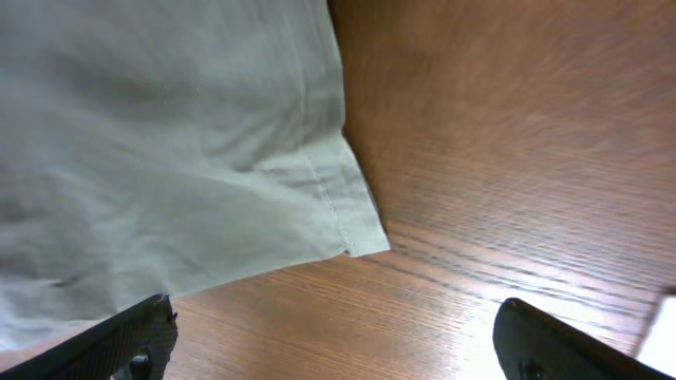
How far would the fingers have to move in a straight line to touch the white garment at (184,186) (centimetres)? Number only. 15.6
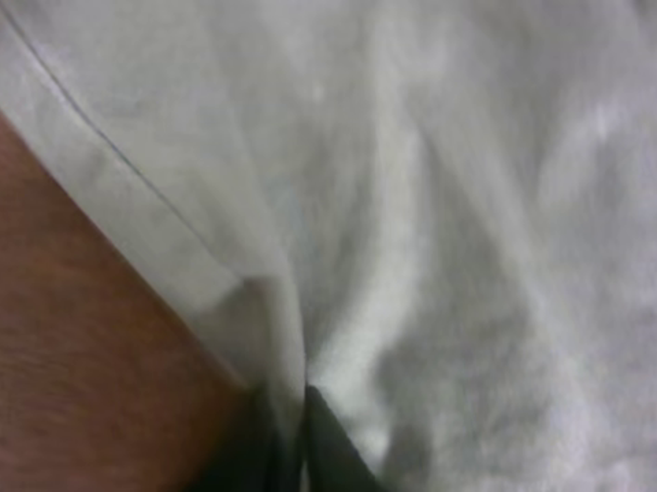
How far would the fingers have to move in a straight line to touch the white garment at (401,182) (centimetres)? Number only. 6.8
